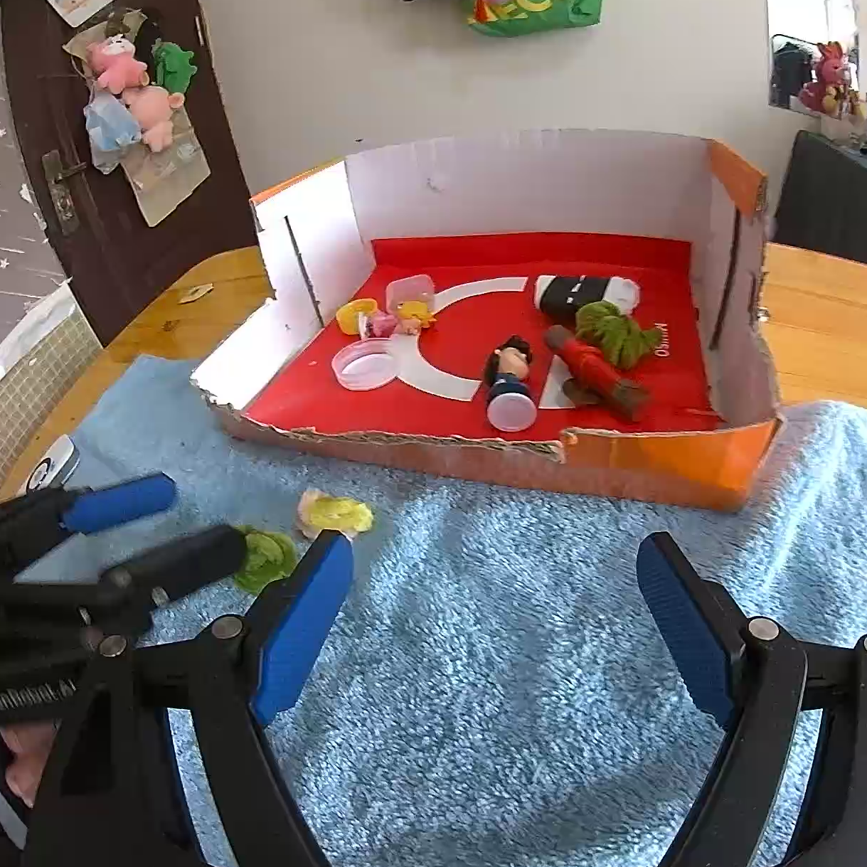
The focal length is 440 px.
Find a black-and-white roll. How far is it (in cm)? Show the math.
Location: (560, 296)
Endpoints: (534, 300), (638, 301)
Size in pixels = √((638 - 534)² + (301 - 300)²) = 104 px
Actual size ≈ 6.3 cm
Distance = focal length · actual size / size in pixels = 440 · 6.3 / 104 = 26.7 cm
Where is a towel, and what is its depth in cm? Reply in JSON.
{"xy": [493, 720], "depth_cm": 11.9}
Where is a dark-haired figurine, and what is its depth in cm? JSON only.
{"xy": [509, 363], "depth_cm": 21.2}
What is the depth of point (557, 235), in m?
0.297
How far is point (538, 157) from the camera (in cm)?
26.2
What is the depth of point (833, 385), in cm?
20.6
